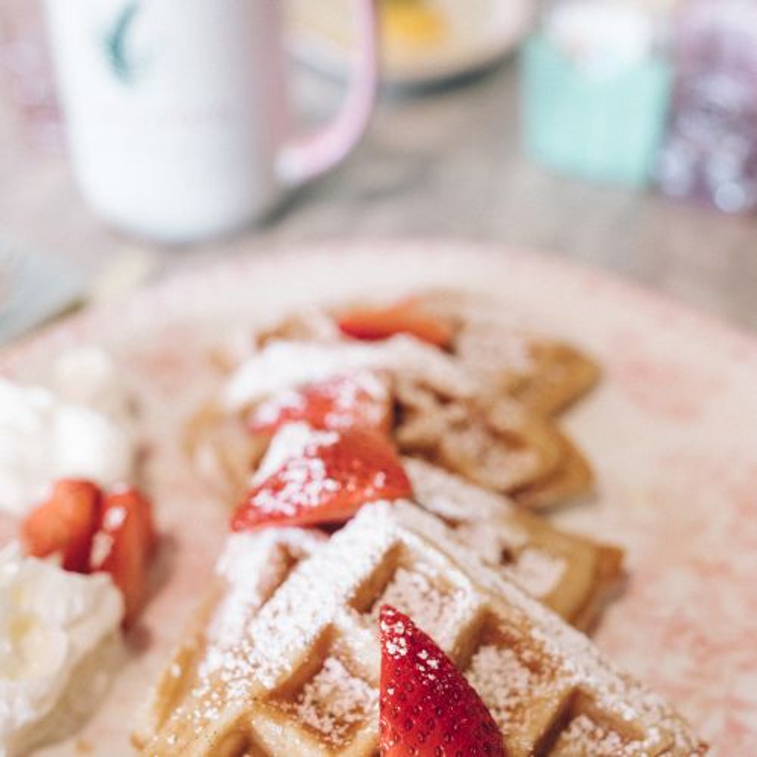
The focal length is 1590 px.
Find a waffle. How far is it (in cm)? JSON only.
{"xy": [421, 418], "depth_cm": 40.0}
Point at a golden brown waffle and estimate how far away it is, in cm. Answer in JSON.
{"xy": [501, 536], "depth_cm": 37.6}
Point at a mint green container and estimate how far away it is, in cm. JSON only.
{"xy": [592, 115], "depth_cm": 56.5}
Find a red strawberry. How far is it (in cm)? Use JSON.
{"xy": [326, 482], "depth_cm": 35.8}
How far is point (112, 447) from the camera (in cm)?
41.2
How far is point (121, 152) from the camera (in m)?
0.50
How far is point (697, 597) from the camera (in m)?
0.38
